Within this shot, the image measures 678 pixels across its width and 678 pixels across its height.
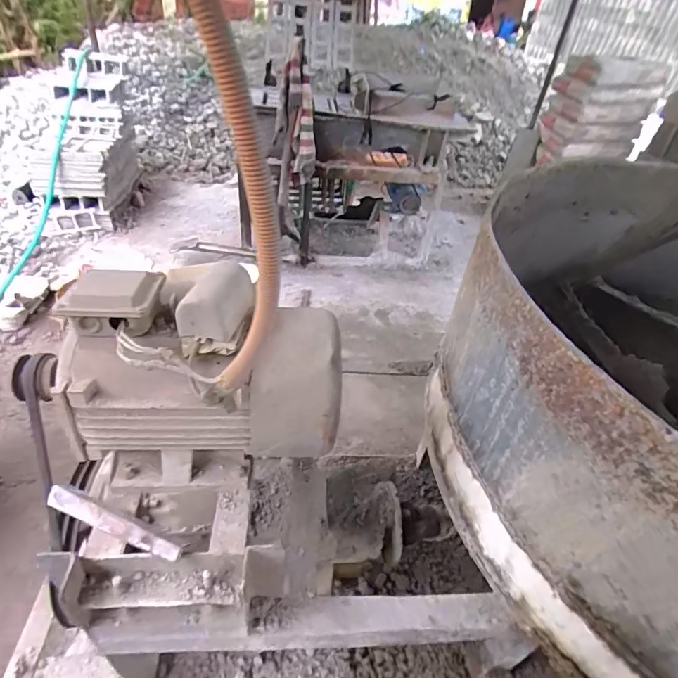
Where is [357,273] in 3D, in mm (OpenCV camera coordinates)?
(109, -381, 2611)

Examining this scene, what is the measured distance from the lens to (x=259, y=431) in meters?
0.673

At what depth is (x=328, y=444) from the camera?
0.702 m

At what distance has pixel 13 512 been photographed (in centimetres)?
136.3

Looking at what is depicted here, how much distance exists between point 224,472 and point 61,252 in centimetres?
231.0

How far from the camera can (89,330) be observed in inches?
24.50

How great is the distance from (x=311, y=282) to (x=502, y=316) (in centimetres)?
191.7

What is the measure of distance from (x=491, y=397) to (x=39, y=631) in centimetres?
101.0

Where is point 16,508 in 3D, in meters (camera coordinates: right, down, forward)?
(-0.995, 0.524, 1.375)

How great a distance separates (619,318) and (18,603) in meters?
1.802

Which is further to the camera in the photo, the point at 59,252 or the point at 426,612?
the point at 59,252

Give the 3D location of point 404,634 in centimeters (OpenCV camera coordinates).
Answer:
(11.2, 50.4, 75.8)

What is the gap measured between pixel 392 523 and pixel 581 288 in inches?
32.56

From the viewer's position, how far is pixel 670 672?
1.868 ft

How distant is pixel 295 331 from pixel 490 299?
0.337 meters

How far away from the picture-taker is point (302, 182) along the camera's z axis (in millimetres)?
2322

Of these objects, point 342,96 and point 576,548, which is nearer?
point 576,548

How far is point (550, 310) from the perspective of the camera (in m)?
1.252

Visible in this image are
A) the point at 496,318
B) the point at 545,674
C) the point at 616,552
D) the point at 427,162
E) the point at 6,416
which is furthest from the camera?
the point at 427,162

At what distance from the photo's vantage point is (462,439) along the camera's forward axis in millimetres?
854

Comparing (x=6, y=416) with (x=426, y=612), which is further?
(x=6, y=416)

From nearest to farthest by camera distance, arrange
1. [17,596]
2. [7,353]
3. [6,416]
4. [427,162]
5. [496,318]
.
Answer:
[496,318] → [17,596] → [6,416] → [7,353] → [427,162]

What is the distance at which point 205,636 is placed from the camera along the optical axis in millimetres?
708
